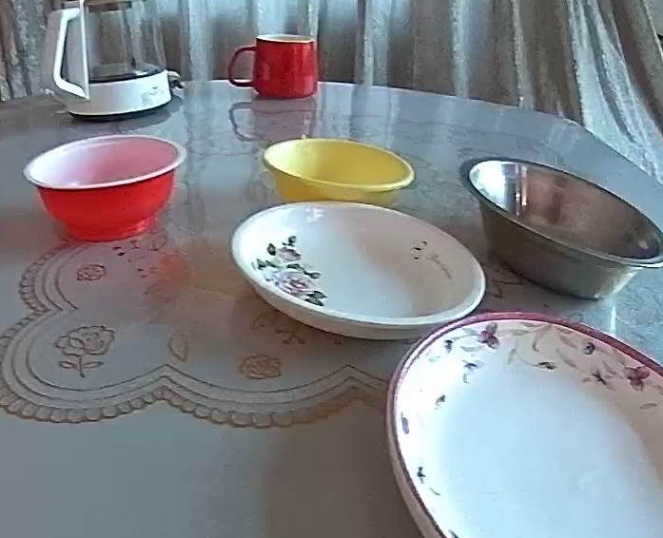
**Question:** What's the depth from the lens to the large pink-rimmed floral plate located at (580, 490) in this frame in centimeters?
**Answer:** Approx. 23.3 centimetres

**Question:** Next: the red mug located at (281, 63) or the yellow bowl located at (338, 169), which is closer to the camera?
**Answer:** The yellow bowl

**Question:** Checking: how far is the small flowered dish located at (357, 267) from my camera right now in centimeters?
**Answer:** Approx. 39.6 centimetres

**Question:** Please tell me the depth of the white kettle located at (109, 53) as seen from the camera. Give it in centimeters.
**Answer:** Approx. 65.0 centimetres

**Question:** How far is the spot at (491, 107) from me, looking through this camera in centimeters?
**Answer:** Approx. 92.2 centimetres

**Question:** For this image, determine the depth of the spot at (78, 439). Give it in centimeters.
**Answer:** Approx. 23.8 centimetres

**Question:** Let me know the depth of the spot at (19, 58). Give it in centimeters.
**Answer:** Approx. 165.9 centimetres

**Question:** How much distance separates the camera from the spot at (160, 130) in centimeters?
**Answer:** Approx. 64.1 centimetres

